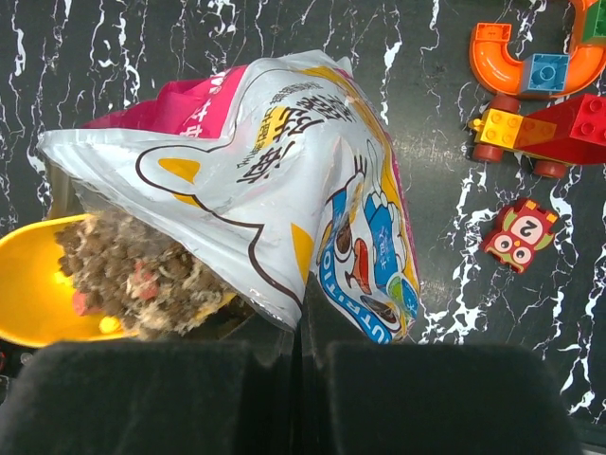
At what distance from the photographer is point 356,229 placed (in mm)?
177

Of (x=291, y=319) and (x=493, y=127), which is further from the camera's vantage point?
(x=493, y=127)

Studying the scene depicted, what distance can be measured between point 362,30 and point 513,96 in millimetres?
168

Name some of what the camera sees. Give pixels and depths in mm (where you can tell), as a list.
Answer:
- scoop (33, 289)
- bag (284, 190): 124 mm

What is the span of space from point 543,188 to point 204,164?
1.256 ft

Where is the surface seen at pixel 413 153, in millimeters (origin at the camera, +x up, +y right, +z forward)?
(84, 118, 399)

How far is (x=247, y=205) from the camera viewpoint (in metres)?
0.121

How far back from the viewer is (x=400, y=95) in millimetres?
392

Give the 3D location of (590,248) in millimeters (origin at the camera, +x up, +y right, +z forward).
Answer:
(-19, 307, 393)

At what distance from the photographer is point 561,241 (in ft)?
1.295

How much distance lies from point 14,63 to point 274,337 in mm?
536

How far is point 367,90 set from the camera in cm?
39.6

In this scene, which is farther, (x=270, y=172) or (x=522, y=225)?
(x=522, y=225)

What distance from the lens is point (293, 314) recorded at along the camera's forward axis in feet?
0.321

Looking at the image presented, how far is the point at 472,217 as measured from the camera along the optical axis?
402 millimetres

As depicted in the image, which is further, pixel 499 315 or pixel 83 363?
pixel 499 315

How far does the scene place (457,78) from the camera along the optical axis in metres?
0.383

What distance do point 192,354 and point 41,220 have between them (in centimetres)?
53.4
